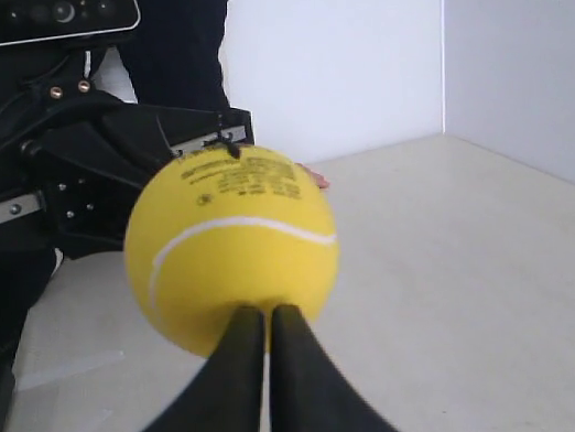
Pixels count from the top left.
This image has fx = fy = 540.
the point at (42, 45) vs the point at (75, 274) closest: the point at (42, 45)
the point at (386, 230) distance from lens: 0.699 m
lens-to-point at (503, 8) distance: 0.788 m
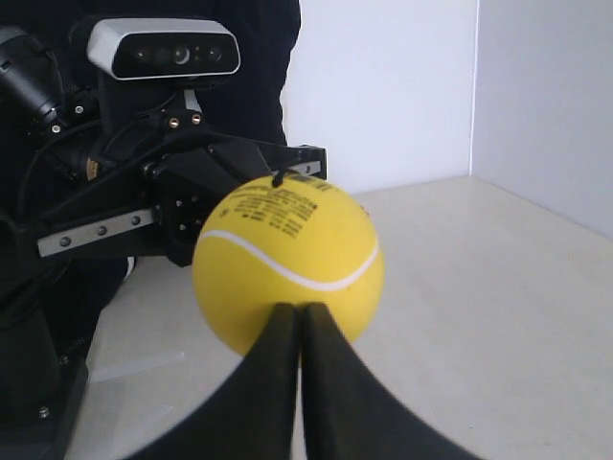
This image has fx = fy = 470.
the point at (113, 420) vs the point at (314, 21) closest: the point at (113, 420)
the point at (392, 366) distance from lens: 0.470 m
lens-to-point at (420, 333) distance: 0.517 m
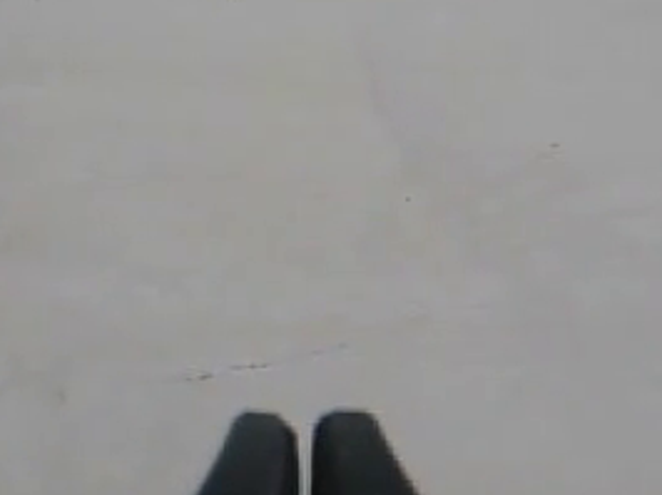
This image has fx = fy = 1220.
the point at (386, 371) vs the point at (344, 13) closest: the point at (386, 371)
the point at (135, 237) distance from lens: 0.387 m
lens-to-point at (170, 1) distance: 0.500 m
